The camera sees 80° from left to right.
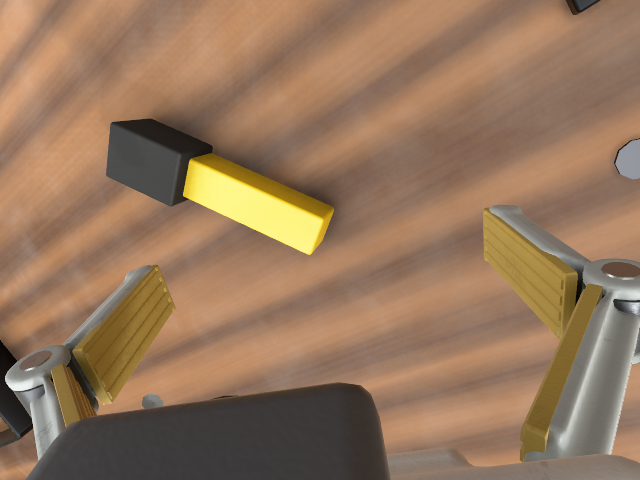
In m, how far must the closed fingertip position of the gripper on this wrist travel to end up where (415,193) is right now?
0.085

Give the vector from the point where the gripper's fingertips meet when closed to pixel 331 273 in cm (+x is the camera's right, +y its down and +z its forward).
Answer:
(0.8, 1.3, 8.7)

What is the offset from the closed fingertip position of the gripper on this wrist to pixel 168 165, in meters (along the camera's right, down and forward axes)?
(-0.089, -0.053, 0.053)

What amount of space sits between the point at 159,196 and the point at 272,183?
69 millimetres

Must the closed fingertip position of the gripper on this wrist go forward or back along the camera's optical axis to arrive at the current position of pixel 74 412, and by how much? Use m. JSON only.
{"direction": "back", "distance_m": 0.077}

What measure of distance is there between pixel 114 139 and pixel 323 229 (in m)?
0.137

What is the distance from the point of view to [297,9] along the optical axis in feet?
0.685

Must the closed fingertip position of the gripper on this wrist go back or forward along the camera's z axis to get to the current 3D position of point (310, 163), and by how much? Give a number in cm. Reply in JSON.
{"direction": "forward", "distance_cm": 6.4}

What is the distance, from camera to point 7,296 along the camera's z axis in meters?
0.375

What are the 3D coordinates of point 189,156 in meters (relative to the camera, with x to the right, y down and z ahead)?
(-0.078, -0.050, 0.230)

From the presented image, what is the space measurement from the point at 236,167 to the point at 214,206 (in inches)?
1.15

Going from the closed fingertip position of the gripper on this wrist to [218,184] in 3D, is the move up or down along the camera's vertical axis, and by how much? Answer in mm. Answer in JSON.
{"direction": "up", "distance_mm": 43}

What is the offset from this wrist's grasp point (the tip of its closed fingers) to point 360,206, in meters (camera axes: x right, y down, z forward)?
(0.025, -0.030, 0.065)

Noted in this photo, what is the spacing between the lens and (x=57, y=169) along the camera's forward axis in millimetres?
299

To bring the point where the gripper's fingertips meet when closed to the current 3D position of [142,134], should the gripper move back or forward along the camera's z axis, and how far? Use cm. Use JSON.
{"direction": "forward", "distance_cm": 5.3}

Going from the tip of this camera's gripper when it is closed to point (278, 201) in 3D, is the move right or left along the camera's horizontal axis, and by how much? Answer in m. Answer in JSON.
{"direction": "left", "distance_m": 0.024}

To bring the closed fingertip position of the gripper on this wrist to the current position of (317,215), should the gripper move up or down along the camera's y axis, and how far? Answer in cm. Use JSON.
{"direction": "up", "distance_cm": 2.3}

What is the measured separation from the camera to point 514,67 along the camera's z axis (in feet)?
0.620

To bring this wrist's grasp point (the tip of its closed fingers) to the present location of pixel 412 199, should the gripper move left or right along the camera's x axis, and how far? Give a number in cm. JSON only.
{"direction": "right", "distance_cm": 5.5}

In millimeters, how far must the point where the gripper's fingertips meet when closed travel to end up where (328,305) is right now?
104
